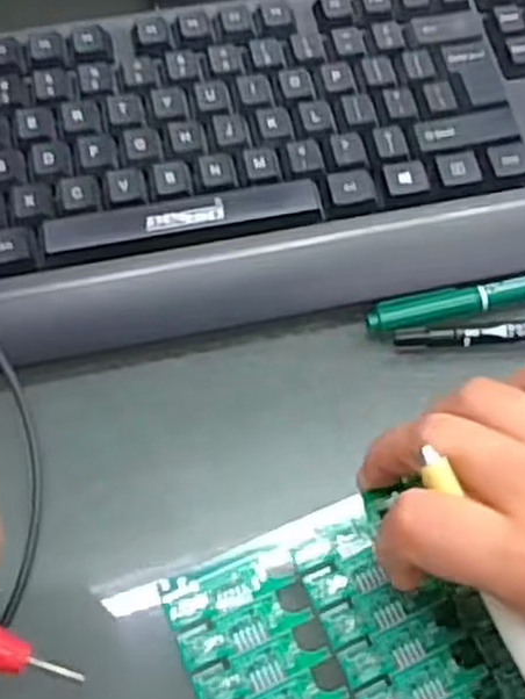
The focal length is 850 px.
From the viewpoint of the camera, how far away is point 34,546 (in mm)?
317

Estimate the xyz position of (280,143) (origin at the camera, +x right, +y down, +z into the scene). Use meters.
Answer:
(0.009, -0.090, 0.367)

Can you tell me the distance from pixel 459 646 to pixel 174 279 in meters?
0.18

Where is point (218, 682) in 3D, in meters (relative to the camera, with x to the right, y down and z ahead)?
(-0.012, 0.100, 0.265)

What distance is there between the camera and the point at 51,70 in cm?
38.3

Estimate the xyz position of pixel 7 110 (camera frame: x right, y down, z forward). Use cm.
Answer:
(-10.8, -10.3, 37.5)

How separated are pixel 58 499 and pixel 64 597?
0.04 meters

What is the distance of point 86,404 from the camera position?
34.5 centimetres

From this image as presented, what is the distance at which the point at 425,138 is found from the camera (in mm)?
367

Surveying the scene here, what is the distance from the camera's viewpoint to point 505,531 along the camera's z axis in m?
0.23

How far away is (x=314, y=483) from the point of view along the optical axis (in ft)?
1.08

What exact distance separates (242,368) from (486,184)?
13.2 centimetres

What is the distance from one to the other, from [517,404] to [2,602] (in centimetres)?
18.8

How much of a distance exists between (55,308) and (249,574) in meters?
0.14

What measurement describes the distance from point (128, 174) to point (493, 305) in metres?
0.16

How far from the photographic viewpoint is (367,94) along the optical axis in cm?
37.6

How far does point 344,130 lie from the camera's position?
0.37 meters

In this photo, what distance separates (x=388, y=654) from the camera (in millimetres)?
272
